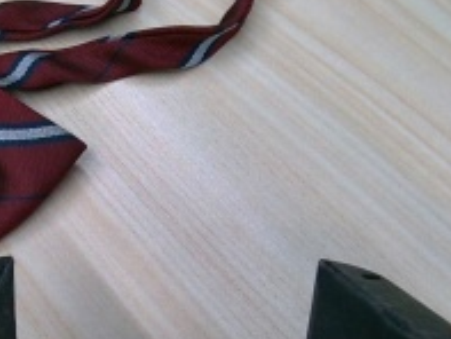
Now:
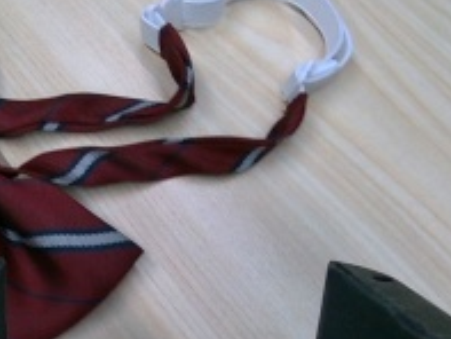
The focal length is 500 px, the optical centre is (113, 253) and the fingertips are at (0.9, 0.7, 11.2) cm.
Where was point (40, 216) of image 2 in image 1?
out of view
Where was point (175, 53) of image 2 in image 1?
out of view
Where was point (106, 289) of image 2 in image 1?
[49, 185]
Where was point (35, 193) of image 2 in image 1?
out of view
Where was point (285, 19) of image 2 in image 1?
out of view
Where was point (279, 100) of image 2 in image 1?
out of view
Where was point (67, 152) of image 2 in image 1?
[7, 56]
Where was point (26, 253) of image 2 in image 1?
out of view
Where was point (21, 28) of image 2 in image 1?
out of view
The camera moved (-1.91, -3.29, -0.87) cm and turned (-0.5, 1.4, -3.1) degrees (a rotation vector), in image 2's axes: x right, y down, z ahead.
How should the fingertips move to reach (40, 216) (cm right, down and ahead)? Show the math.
In image 1: out of view, so can't triangulate
Depth ≈ 15.2 cm
Right of the camera = (x − centre x) × depth ÷ focal length = (40 − 113) × 15.2 ÷ 500 = -2.2 cm
Down from the camera = (y − centre y) × depth ÷ focal length = (216 − 253) × 15.2 ÷ 500 = -1.1 cm
From the fingertips = (right, down, depth) − fingertips = (-2.2, -1.1, 15.2) − (0.9, 0.7, 11.2) = (-3.1, -1.8, 4.0) cm
Between the fingers? no
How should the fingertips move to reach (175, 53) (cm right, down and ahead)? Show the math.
In image 1: out of view, so can't triangulate
Depth ≈ 16.8 cm
Right of the camera = (x − centre x) × depth ÷ focal length = (175 − 113) × 16.8 ÷ 500 = 2.1 cm
Down from the camera = (y − centre y) × depth ÷ focal length = (53 − 253) × 16.8 ÷ 500 = -6.7 cm
From the fingertips = (right, down, depth) − fingertips = (2.1, -6.7, 16.8) − (0.9, 0.7, 11.2) = (1.2, -7.4, 5.6) cm
Between the fingers? no
